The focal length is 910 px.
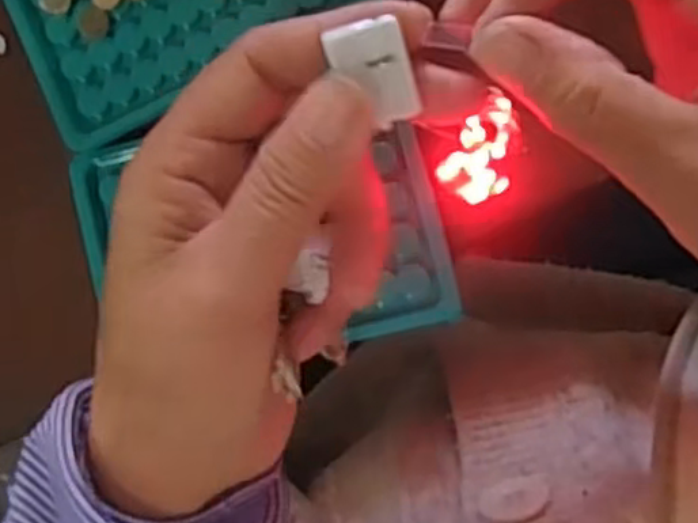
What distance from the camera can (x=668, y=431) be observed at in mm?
294

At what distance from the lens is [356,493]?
14.78 inches

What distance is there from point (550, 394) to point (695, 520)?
10.7 centimetres

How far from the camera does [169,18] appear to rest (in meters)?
0.336

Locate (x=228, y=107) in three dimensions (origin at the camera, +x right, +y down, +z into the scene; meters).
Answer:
(-0.032, -0.041, 0.241)

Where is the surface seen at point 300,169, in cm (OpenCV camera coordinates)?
(-1.2, -2.3, 22.5)

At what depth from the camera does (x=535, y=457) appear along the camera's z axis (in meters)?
0.346

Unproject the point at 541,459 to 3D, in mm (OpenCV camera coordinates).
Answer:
(70, 71, 343)

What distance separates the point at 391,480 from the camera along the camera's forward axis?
373 mm

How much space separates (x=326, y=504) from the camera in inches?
14.82

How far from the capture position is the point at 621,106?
0.207 meters

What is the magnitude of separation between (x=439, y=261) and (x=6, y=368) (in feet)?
0.595

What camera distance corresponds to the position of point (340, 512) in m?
0.371

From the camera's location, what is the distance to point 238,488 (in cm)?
26.8

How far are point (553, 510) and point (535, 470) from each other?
0.021m

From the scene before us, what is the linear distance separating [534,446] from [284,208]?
0.174 meters
